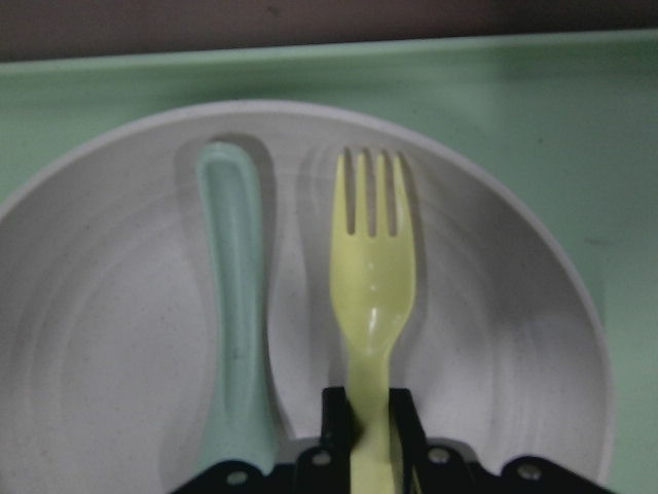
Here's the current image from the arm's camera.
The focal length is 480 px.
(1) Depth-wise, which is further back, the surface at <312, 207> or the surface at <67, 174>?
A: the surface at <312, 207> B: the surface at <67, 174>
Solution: A
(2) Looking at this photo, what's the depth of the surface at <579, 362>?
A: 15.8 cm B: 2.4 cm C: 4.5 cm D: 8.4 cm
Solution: A
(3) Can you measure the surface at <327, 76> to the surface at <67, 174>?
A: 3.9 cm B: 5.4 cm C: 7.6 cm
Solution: C
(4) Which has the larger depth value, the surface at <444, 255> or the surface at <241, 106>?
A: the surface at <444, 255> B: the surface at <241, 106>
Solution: A
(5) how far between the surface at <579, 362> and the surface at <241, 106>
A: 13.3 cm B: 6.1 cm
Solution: A
